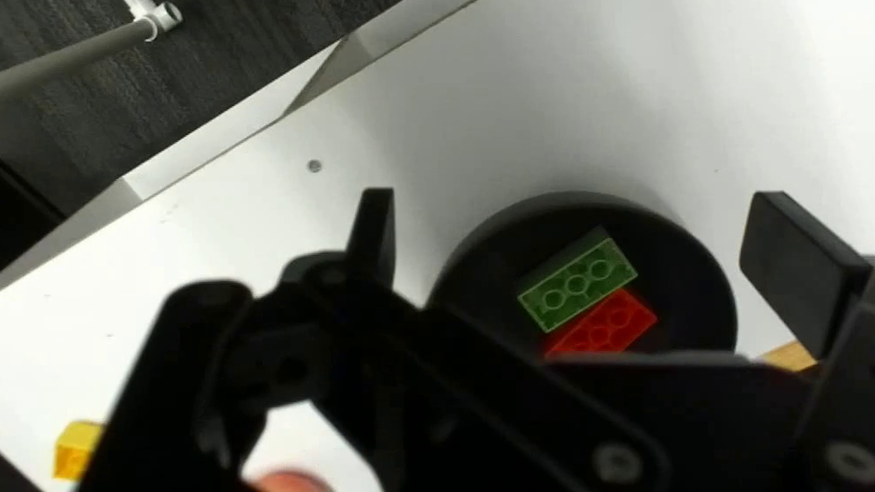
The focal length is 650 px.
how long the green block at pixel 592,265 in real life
6.6 cm
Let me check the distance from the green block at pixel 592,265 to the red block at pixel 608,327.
4.6 cm
